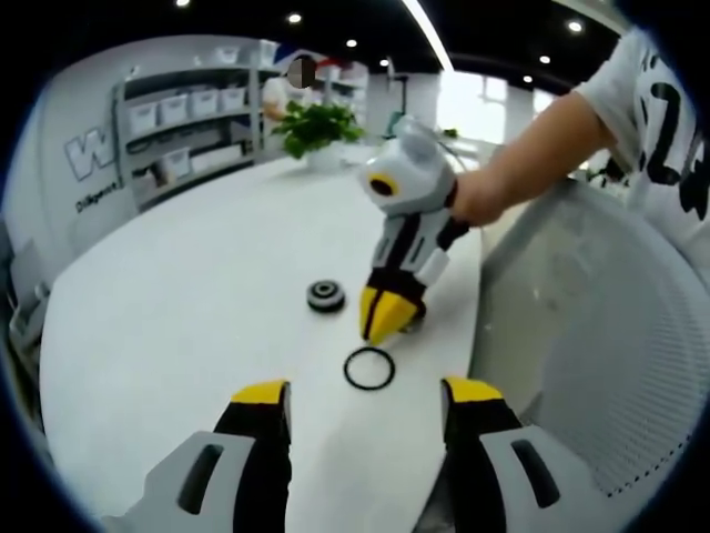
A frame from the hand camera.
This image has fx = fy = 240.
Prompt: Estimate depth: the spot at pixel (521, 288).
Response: 10.6 in, roughly.

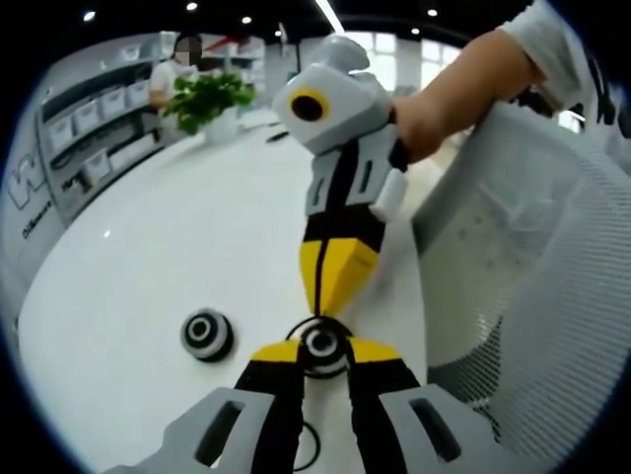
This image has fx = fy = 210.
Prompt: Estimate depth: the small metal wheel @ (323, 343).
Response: 4.8 in, roughly.

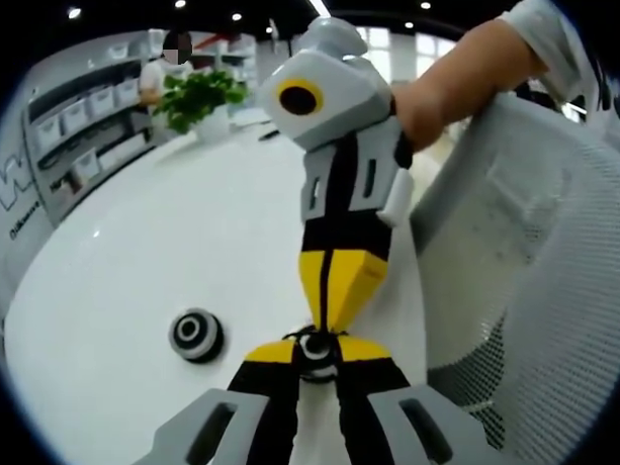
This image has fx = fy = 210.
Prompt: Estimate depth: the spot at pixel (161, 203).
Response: 13.1 in, roughly.

